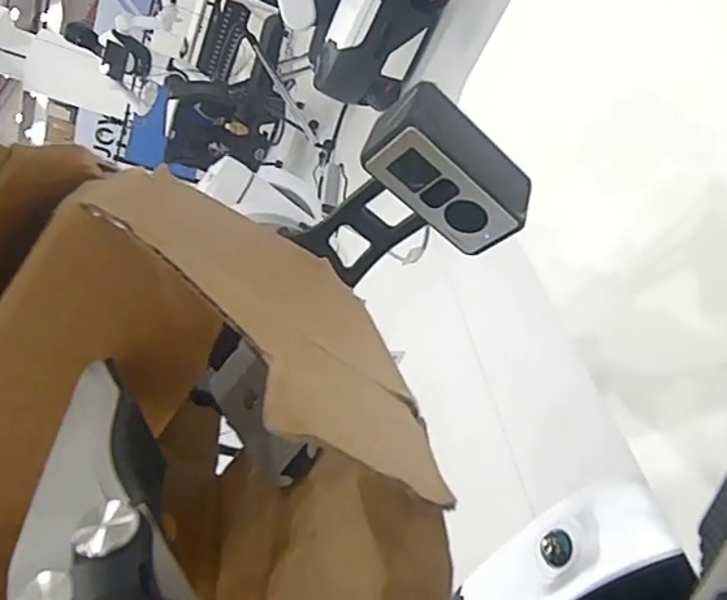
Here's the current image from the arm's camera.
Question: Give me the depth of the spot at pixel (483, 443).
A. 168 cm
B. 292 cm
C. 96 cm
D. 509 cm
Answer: A

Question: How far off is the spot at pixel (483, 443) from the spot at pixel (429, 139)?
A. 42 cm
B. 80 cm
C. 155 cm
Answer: C

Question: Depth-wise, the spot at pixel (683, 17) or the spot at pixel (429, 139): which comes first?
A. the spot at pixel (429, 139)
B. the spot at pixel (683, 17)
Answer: A

